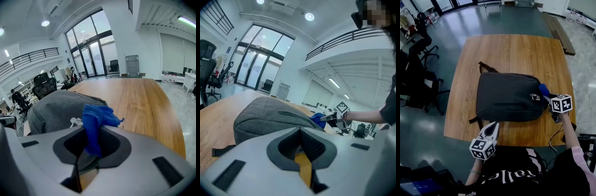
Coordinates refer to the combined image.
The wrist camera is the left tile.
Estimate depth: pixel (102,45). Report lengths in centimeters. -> ~291.3 centimeters
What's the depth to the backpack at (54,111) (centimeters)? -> ~15.6 centimeters
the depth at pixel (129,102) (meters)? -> ~0.304 meters
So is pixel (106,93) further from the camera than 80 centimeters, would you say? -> nope
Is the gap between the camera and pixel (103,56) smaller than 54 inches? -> nope
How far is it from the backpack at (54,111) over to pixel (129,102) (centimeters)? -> ~34.9 centimeters
